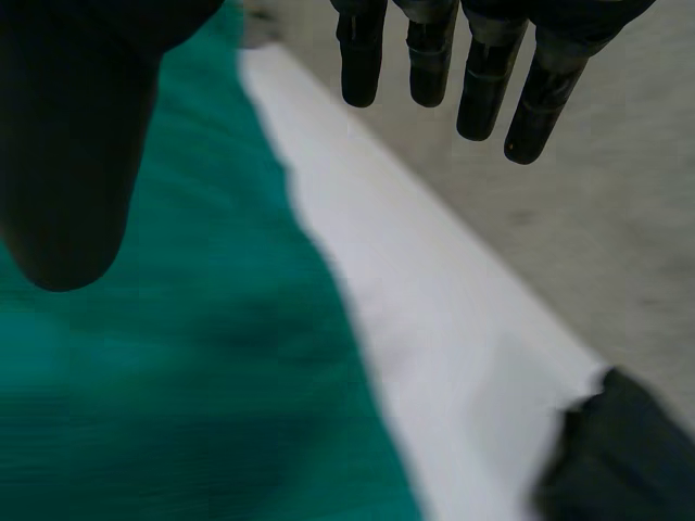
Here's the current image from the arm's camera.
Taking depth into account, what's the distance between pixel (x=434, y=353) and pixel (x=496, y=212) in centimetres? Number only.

34.2

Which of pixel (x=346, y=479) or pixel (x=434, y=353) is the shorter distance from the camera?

pixel (x=346, y=479)

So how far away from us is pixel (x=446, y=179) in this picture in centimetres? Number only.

68.2

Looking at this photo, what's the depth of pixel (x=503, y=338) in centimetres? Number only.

50.1

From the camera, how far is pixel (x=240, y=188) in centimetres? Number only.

37.9

